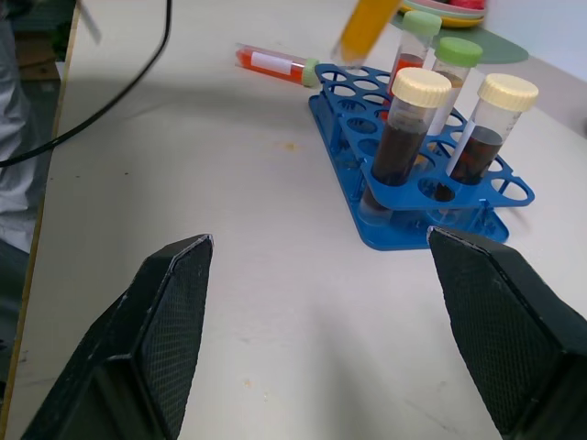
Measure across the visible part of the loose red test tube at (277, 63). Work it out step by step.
Real size: about 2.8 cm
Opposite edges: (275, 76), (280, 53)
Size in the image = sqrt((280 - 275)^2 + (76 - 53)^2) = 24 px
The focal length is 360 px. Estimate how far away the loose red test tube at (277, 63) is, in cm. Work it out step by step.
Depth = focal length * real size / size in the image = 360 * 2.8 / 24 = 42.0 cm
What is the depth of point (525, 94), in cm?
22.6
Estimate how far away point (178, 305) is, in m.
0.07
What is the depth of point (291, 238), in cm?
27.1
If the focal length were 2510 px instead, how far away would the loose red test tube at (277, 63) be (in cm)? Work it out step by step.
Depth = focal length * real size / size in the image = 2510 * 2.8 / 24 = 292.8 cm
